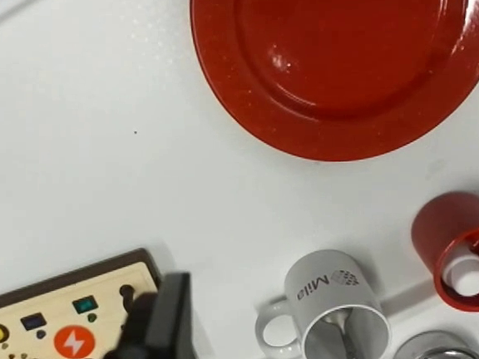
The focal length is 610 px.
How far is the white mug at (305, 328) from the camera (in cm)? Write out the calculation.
Real size ≈ 11.9 cm
Edges: (264, 352), (372, 291)
Size in pixels = √((372 − 264)² + (352 − 291)²) = 124 px
Depth = focal length × real size ÷ size in pixels = 610 × 11.9 ÷ 124 = 58.5 cm
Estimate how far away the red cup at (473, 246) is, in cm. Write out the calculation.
Real size ≈ 10.8 cm
Edges: (471, 311), (475, 196)
Size in pixels = √((475 − 471)² + (311 − 196)²) = 115 px
Depth = focal length × real size ÷ size in pixels = 610 × 10.8 ÷ 115 = 57.3 cm
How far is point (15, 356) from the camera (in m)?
0.61
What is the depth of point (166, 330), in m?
0.13
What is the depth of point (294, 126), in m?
0.54
